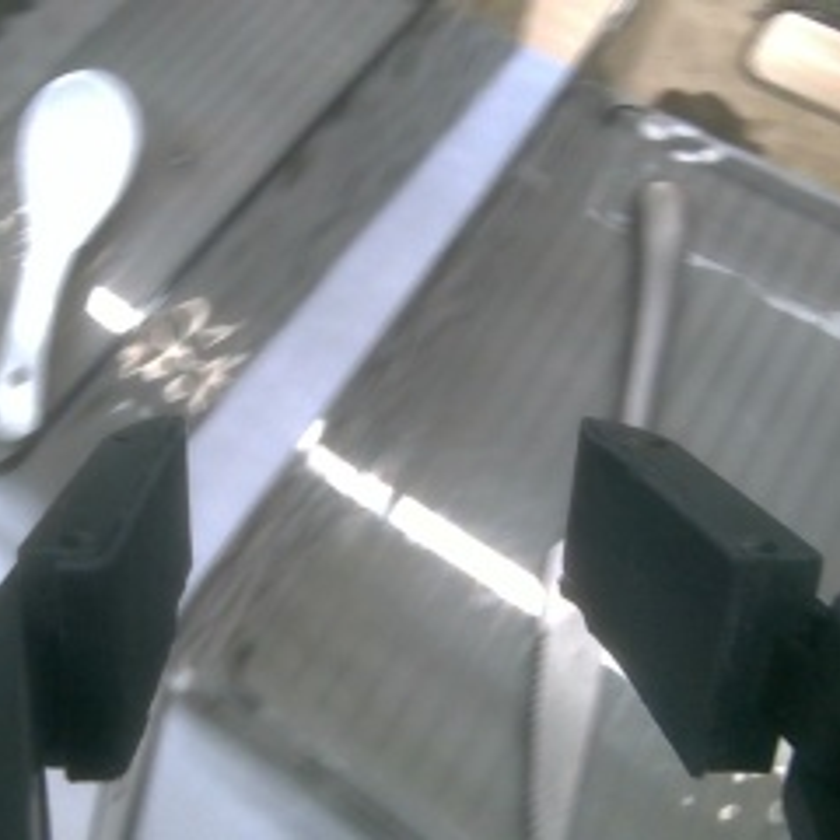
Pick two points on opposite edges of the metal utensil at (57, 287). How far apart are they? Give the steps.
True size ≈ 13.0 cm
Edge pixels: (38, 427), (89, 70)
Apparent size = √((89 − 38)² + (427 − 70)²) = 361 px
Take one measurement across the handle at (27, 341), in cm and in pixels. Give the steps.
True size ≈ 6.7 cm
Edge pixels: (9, 437), (45, 248)
Apparent size = √((45 − 9)² + (437 − 248)²) = 192 px
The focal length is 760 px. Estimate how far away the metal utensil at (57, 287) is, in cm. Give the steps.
Depth = focal length × true size ÷ apparent size = 760 × 13.0 ÷ 361 = 27.4 cm
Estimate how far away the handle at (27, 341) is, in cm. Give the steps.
Depth = focal length × true size ÷ apparent size = 760 × 6.7 ÷ 192 = 26.5 cm
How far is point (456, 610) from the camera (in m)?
0.230
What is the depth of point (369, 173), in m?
0.283
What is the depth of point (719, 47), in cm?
25.2
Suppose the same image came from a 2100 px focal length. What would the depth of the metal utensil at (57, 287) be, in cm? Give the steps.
Depth = focal length × true size ÷ apparent size = 2100 × 13.0 ÷ 361 = 75.6 cm
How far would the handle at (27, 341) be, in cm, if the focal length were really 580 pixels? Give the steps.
Depth = focal length × true size ÷ apparent size = 580 × 6.7 ÷ 192 = 20.2 cm
